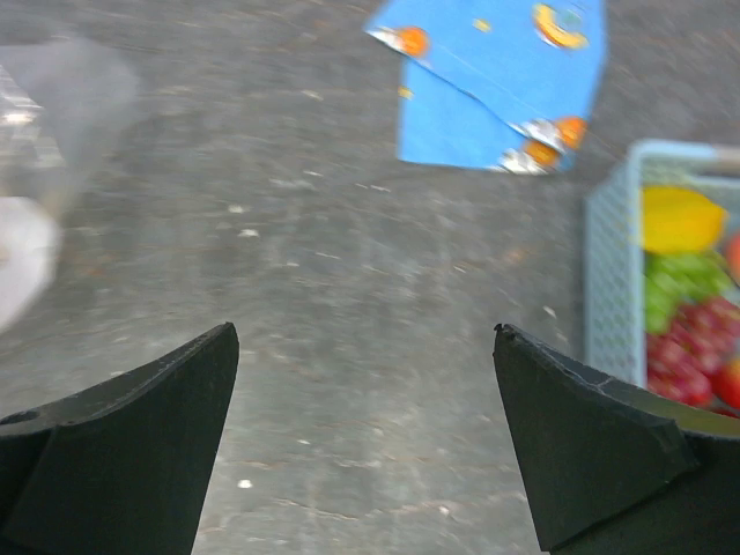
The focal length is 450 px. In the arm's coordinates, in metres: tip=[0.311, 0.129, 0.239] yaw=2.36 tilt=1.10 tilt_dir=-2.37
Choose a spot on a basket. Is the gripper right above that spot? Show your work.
Basket: at (705, 168)
Spot straight below the gripper: (356, 356)
Offset right in the picture ~ 0.266 m
Offset up in the picture ~ 0.139 m
Picture right, in the arm's axes = (cos(yaw), sin(yaw)) = (cos(2.36), sin(2.36)) = (-0.710, 0.704)
Picture up, in the arm's axes = (-sin(yaw), cos(yaw)) = (-0.704, -0.710)
Move = offset right * picture right + offset up * picture up = 0.266 * (-0.710, 0.704) + 0.139 * (-0.704, -0.710) = (-0.287, 0.089) m
Goal = tip + move = (0.311, 0.129) + (-0.287, 0.089) = (0.024, 0.218) m
Distance to move = sqrt((-0.287)**2 + 0.089**2) = 0.300 m
Lined up (within 0.02 m)? 0.300 >= 0.02, so no
